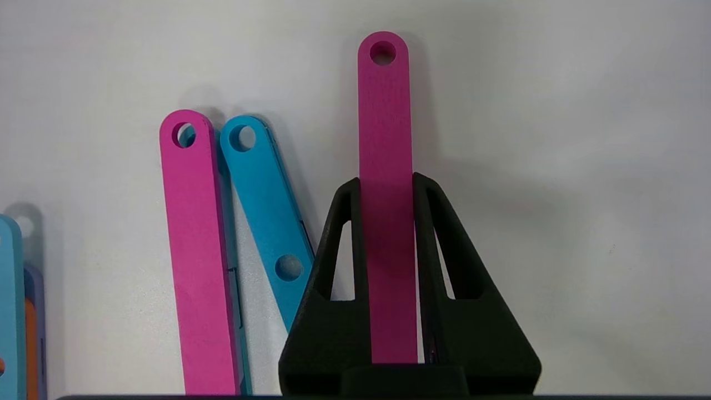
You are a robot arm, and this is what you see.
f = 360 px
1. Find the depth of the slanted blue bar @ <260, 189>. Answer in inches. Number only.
5.3
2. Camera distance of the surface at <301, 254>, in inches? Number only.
5.2
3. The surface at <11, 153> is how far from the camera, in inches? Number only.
5.9
